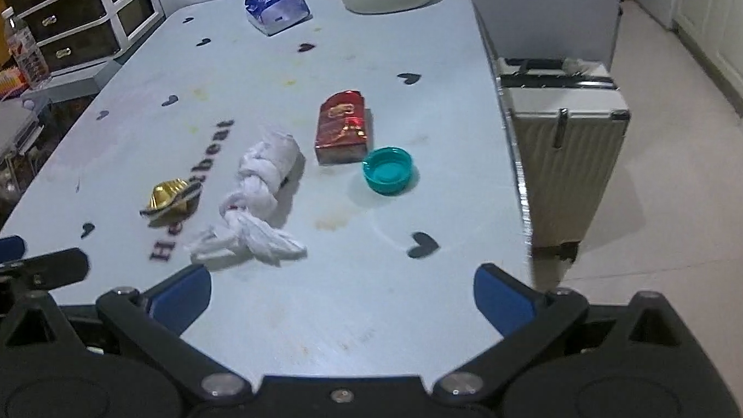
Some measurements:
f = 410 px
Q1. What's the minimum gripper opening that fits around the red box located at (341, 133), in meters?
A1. It measures about 0.053m.

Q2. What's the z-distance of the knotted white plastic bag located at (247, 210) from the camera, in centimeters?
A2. Maybe 36.6cm.

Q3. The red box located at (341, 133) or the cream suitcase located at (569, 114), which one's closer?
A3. The red box, I think.

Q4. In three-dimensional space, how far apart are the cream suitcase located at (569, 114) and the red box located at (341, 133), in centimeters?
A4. It comes to 55.1cm.

